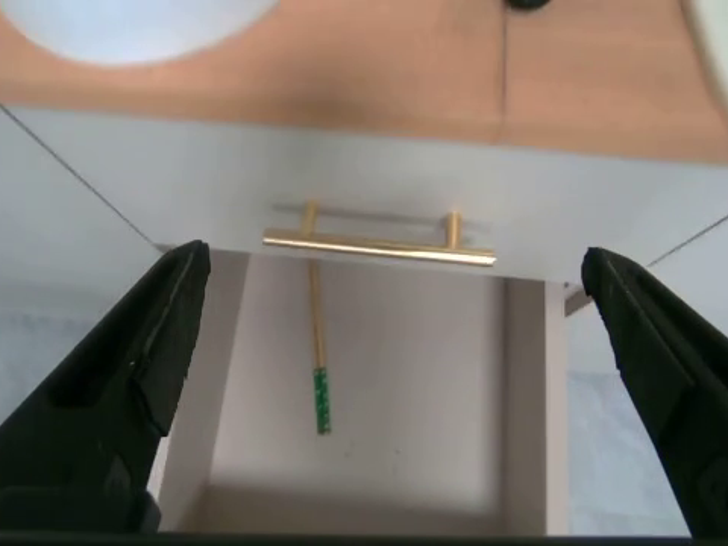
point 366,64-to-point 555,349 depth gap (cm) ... 20.9
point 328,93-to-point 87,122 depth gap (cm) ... 3.4
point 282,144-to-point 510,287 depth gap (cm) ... 29.7
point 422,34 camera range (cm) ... 23.3
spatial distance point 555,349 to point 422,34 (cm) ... 30.5
